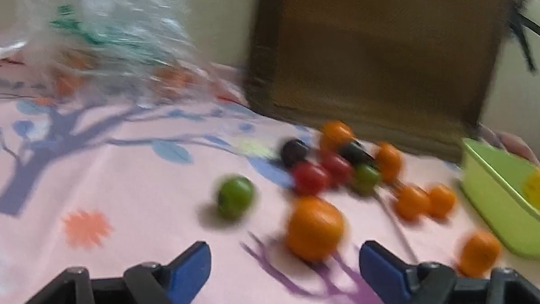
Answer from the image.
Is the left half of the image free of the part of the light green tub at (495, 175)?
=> Yes.
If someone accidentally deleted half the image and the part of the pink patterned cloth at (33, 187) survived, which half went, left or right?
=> Right.
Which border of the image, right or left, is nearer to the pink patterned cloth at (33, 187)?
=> Left.
